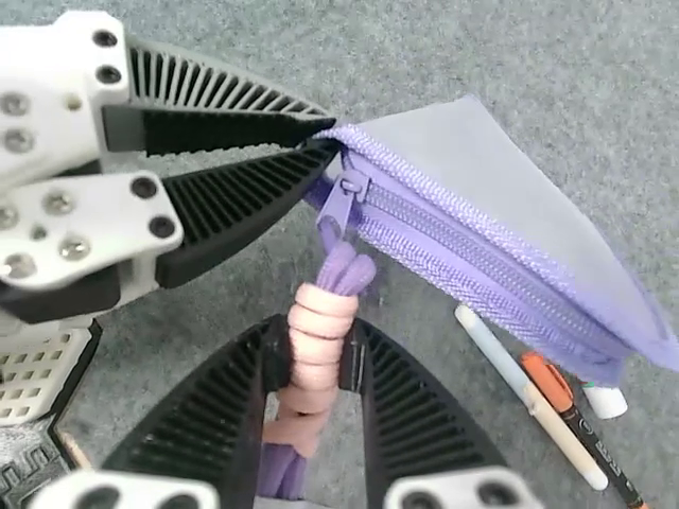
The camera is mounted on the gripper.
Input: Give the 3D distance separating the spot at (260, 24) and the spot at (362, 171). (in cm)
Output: Approximately 22.1 cm
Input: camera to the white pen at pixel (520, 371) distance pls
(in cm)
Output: Approximately 29.5 cm
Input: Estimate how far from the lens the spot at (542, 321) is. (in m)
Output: Approximately 0.161 m
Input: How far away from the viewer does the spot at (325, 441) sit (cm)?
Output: Approximately 27.9 cm
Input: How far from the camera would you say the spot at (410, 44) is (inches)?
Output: Approximately 13.3 in
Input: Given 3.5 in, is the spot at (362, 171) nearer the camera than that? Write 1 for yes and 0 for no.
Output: 0
